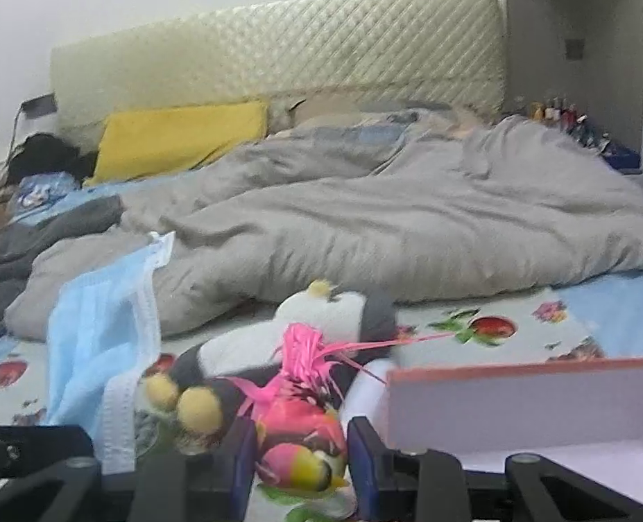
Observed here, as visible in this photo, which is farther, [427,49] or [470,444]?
[427,49]

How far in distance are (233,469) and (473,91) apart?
208.3 cm

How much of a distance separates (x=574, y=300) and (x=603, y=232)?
16.4cm

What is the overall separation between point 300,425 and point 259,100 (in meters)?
1.924

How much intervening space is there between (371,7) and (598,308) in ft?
4.985

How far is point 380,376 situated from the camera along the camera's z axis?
585 mm

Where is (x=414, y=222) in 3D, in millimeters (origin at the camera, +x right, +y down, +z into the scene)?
(153, -65, 838)

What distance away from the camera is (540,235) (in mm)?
849

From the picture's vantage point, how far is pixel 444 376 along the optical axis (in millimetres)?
483

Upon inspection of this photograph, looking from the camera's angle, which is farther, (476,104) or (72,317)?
(476,104)

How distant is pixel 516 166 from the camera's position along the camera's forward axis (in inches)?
44.57

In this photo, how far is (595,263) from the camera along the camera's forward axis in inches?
31.76

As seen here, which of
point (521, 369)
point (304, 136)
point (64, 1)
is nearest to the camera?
point (521, 369)

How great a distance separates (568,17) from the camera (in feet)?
6.069

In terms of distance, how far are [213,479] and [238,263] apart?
27.00 inches

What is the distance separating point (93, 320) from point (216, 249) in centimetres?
60.7

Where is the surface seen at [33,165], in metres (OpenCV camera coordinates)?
(-1.113, -0.396, 1.767)

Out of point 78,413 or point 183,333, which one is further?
point 183,333

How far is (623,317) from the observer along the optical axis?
27.95 inches

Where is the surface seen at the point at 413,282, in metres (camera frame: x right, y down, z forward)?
(0.141, 0.032, 0.782)

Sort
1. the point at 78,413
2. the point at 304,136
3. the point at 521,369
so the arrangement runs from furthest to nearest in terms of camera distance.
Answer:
the point at 304,136
the point at 521,369
the point at 78,413

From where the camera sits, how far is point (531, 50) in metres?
1.913

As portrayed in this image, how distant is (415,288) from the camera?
78.4 cm
